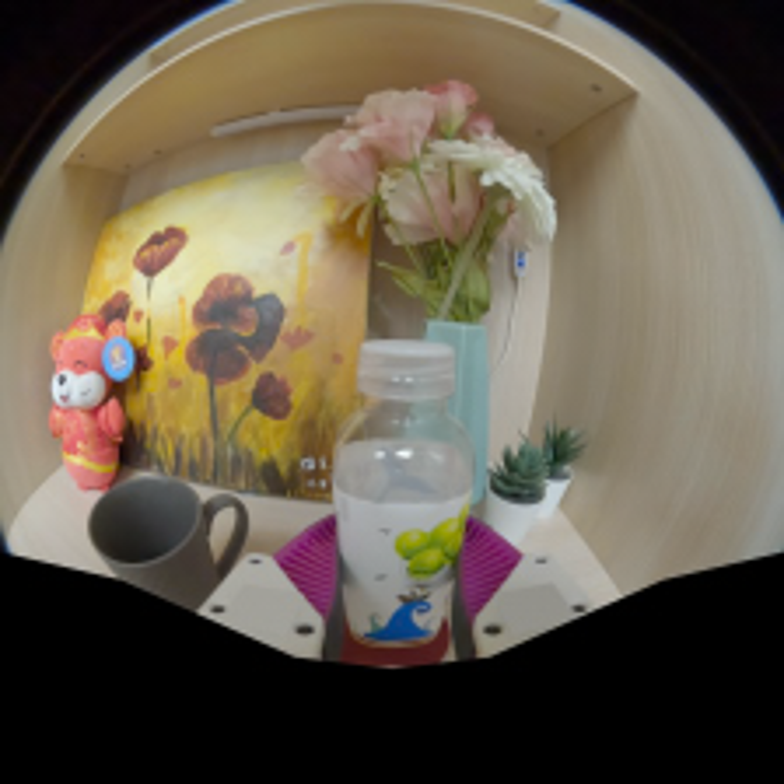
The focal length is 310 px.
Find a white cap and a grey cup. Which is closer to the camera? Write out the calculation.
White cap: at (386, 369), depth ≈ 10.4 cm
Grey cup: at (152, 533), depth ≈ 15.2 cm
Compare the depths: 10.4 < 15.2
Closer: white cap
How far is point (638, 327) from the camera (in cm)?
20.8
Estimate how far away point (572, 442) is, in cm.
28.2
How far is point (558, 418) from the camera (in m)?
0.35
